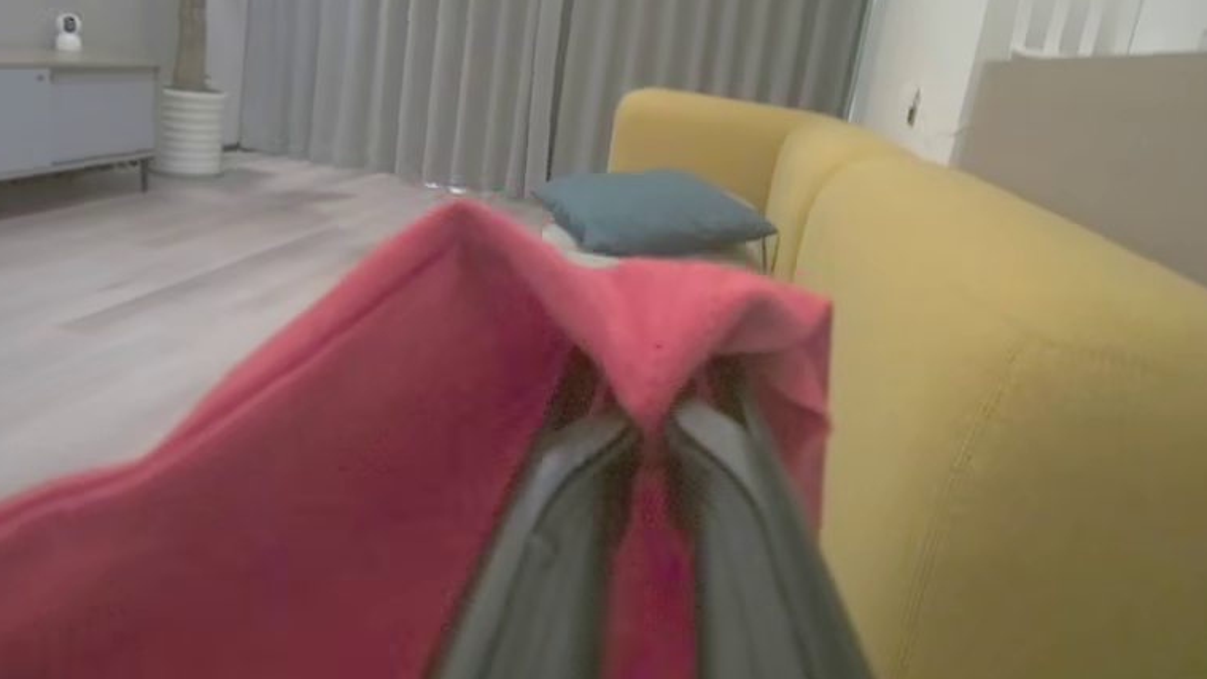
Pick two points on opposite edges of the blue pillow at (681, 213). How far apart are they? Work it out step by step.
Actual size ≈ 48.8 cm
Edge pixels: (552, 213), (757, 213)
Apparent size = 757 - 552 = 205 px
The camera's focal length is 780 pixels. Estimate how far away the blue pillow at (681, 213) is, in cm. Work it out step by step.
Distance = focal length * actual size / apparent size = 780 * 48.8 / 205 = 185.7 cm
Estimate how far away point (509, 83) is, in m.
3.823
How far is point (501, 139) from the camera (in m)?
3.879
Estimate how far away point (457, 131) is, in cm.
390.2
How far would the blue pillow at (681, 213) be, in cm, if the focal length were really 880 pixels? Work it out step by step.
Distance = focal length * actual size / apparent size = 880 * 48.8 / 205 = 209.5 cm
